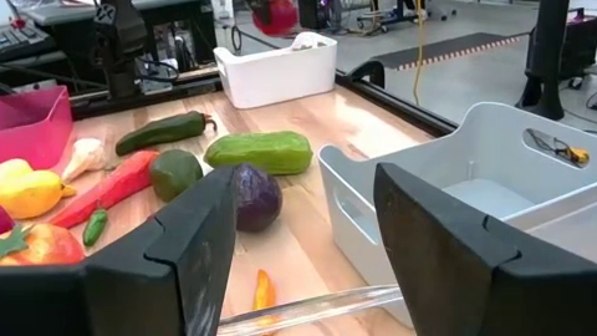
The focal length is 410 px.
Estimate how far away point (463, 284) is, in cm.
6.6
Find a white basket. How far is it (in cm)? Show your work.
Position in the image: (271, 76)
Edge pixels: (275, 50), (284, 100)
Size in pixels = √((284 - 275)² + (100 - 50)²) = 51 px
True size ≈ 8.5 cm
Depth = focal length × true size / size in pixels = 410 × 8.5 / 51 = 68.3 cm
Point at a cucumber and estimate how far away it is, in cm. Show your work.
Position in the image: (277, 151)
Edge pixels: (204, 157), (311, 151)
Size in pixels = √((311 - 204)² + (157 - 151)²) = 107 px
True size ≈ 12.1 cm
Depth = focal length × true size / size in pixels = 410 × 12.1 / 107 = 46.4 cm
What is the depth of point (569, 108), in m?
2.629
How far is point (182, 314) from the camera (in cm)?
6.2
